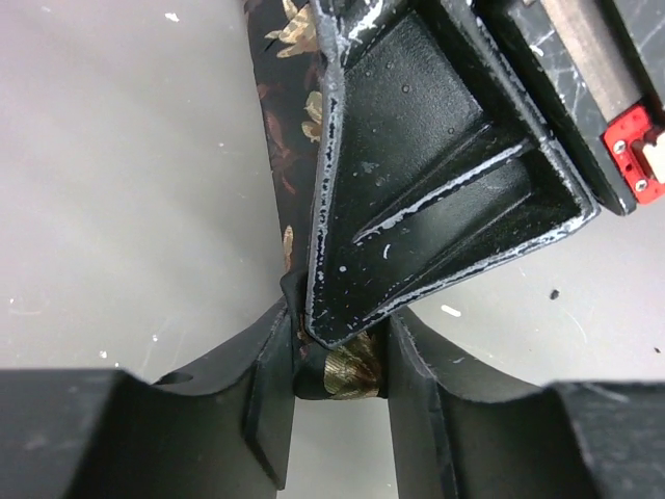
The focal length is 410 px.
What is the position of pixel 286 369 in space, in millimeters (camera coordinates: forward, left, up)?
(101, 13, -30)

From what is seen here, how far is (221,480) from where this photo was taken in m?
0.06

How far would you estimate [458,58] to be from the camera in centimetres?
7.9

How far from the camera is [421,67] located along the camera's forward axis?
8.4 cm

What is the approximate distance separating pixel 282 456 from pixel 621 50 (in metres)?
0.11

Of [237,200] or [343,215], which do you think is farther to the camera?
[237,200]

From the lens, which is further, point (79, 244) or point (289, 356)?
point (79, 244)

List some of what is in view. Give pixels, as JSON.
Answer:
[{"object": "dark floral tie", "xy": [281, 114]}]

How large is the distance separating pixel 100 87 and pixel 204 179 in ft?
0.22

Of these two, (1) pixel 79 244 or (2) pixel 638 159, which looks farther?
(1) pixel 79 244

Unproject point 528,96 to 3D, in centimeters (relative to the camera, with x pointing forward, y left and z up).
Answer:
(7.5, -3.5, 2.9)

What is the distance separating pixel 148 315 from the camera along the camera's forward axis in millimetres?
167

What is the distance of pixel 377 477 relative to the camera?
15.8 cm

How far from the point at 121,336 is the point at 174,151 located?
82 millimetres

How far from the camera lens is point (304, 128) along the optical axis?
0.17 meters

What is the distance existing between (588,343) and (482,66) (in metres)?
0.14

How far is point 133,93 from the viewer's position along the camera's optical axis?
18.3cm

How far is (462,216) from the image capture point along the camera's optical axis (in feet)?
0.33
